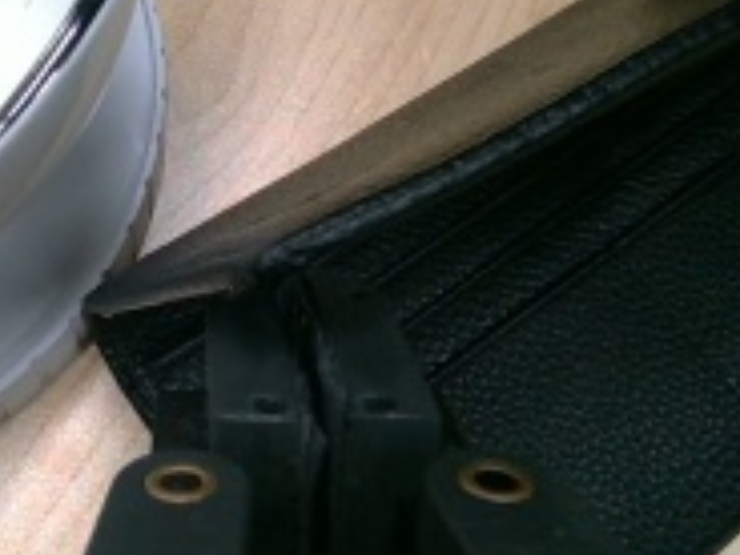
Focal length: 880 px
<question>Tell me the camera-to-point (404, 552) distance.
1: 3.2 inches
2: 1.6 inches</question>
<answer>1: 3.2 inches</answer>
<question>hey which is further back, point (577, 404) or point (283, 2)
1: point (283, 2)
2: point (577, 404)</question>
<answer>1: point (283, 2)</answer>
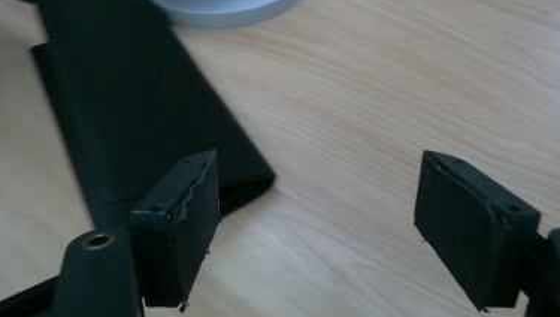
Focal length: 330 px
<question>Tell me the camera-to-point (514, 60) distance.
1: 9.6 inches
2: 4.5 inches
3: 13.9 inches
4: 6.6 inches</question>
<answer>1: 9.6 inches</answer>
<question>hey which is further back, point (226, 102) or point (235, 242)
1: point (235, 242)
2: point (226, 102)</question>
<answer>2: point (226, 102)</answer>
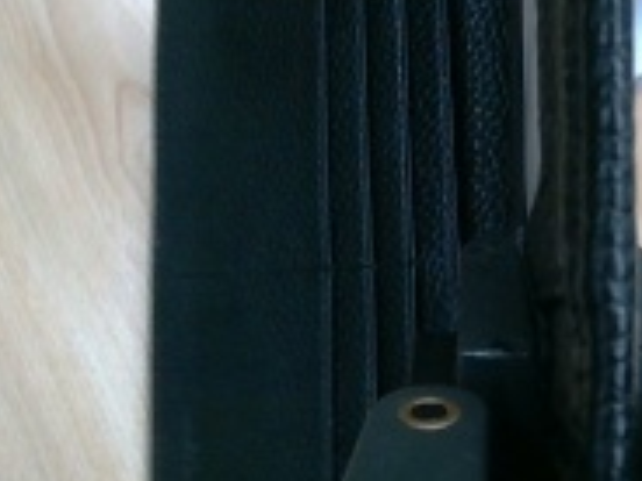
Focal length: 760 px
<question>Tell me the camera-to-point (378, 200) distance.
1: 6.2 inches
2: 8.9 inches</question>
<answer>1: 6.2 inches</answer>
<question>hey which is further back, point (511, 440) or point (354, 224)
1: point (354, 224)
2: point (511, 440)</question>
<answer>1: point (354, 224)</answer>
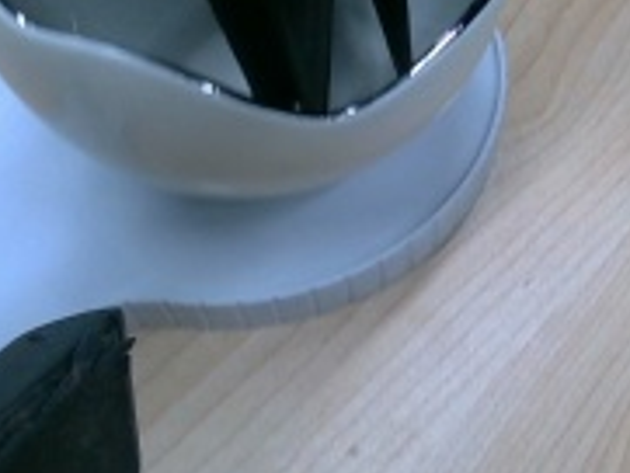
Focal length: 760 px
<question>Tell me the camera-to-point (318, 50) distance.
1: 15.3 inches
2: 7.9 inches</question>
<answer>2: 7.9 inches</answer>
